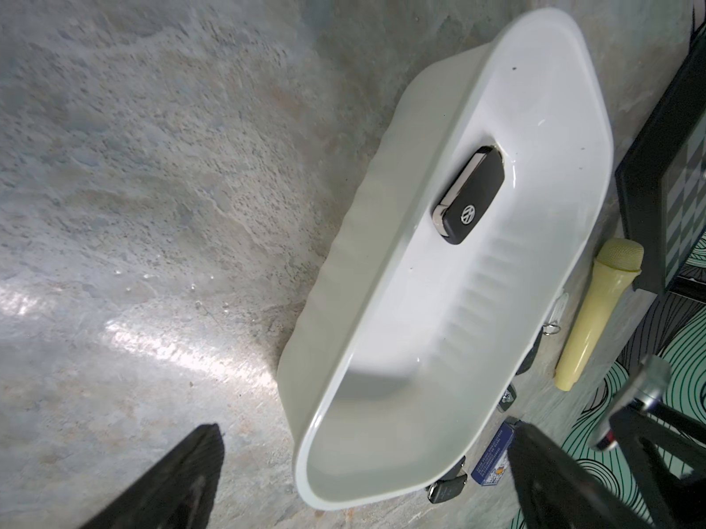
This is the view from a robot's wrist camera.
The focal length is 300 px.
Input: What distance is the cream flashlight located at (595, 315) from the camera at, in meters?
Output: I'd say 0.401m.
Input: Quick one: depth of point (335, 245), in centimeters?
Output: Roughly 16.3cm from the viewpoint.
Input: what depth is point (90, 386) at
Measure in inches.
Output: Around 5.3in.
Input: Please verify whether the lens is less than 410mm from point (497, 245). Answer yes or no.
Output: yes
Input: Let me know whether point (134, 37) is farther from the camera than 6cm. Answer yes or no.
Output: yes
